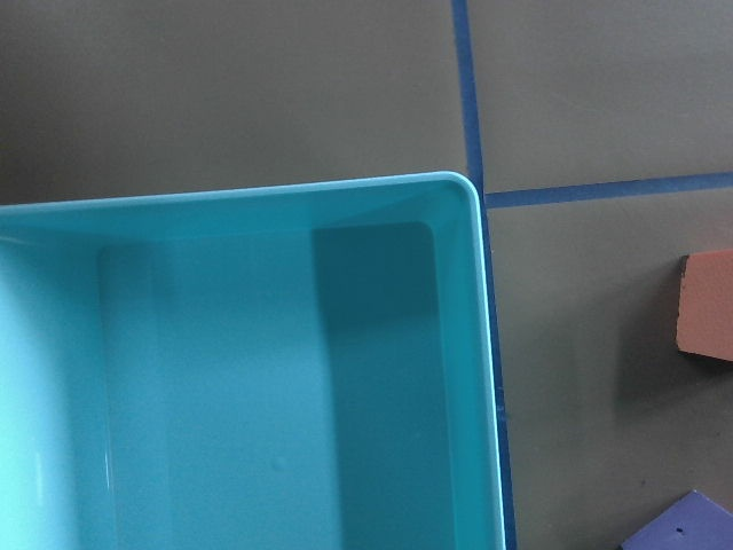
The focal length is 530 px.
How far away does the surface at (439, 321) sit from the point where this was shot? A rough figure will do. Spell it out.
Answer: thirty-four centimetres
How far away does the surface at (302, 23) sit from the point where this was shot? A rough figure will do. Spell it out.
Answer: thirty-five centimetres
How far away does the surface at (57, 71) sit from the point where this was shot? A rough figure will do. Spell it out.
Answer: thirty-five centimetres
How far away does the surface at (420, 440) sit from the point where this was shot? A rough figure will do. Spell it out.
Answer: thirty-four centimetres
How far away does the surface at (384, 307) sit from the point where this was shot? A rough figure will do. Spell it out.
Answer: thirty-five centimetres
